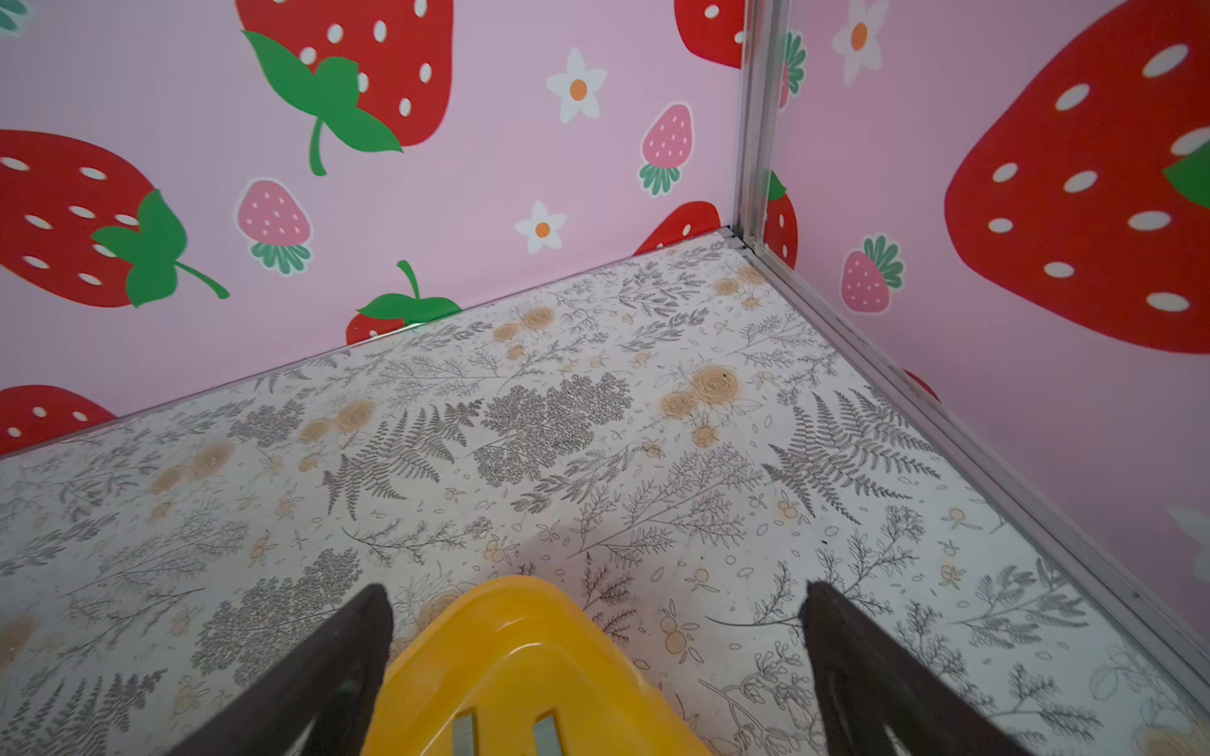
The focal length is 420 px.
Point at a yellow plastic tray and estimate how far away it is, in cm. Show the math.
Pixel: (514, 659)
Endpoints: (535, 578), (535, 722)
Size in the image = 722 - 578 = 144 px
Physical size ≈ 8.5 cm
Distance from the camera = focal length * physical size / size in the image = 420 * 8.5 / 144 = 24.8 cm
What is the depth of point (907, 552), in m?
0.276
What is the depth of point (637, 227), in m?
0.566
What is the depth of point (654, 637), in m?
0.266
